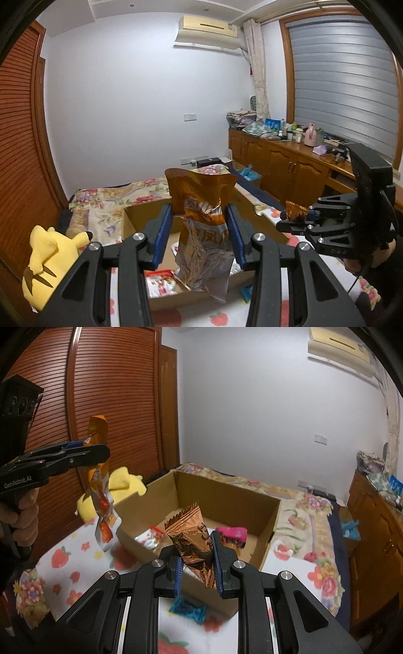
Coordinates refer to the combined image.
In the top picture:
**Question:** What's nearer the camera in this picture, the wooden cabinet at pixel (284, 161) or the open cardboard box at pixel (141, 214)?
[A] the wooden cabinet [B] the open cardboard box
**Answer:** [B]

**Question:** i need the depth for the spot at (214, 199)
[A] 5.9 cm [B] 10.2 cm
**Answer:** [B]

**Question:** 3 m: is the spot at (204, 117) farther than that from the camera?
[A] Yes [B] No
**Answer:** [B]

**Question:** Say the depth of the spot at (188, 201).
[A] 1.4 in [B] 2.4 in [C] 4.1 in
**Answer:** [C]

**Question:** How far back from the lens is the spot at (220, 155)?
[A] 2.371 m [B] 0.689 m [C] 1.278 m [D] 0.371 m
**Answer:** [A]

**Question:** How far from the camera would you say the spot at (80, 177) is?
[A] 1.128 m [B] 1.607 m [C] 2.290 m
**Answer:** [B]

